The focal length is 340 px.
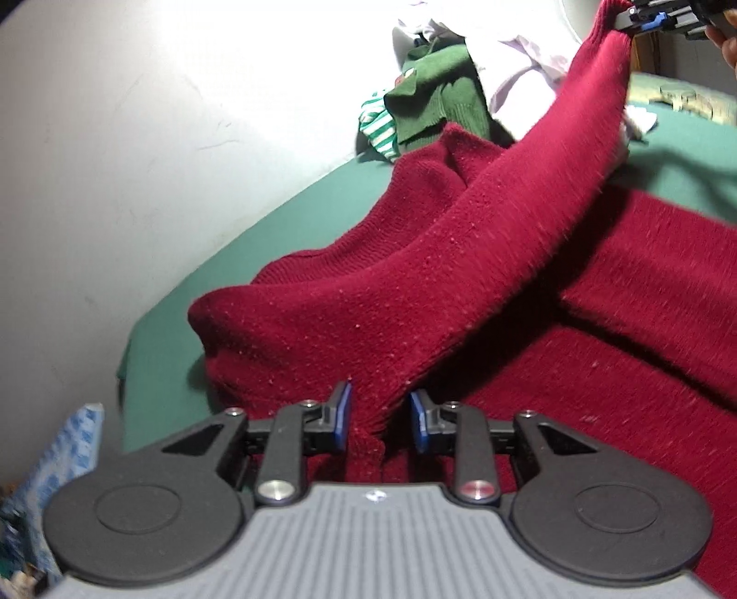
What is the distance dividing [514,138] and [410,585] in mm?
348

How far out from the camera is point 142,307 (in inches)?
15.76

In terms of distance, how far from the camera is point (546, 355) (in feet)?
0.50

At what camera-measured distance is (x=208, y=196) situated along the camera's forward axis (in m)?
0.41

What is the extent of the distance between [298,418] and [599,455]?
0.266ft

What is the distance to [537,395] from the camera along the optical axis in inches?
5.54

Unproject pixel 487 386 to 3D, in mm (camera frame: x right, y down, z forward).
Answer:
(50, 41, 155)

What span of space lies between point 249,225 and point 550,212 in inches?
16.48

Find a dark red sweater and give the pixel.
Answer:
(507,300)

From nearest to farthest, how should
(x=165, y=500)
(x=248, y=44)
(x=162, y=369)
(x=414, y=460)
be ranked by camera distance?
(x=165, y=500) → (x=414, y=460) → (x=162, y=369) → (x=248, y=44)

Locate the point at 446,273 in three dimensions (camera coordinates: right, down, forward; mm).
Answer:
(28, -12, 145)

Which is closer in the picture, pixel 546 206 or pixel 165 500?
pixel 165 500

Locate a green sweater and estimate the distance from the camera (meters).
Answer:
[436, 97], 0.333 meters

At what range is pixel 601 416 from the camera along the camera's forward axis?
0.12 meters

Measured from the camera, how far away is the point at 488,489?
61mm

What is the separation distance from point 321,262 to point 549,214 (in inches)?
7.68

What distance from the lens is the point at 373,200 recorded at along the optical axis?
0.36 meters

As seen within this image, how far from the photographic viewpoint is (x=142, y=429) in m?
0.24

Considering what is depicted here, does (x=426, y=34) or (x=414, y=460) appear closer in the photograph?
(x=414, y=460)
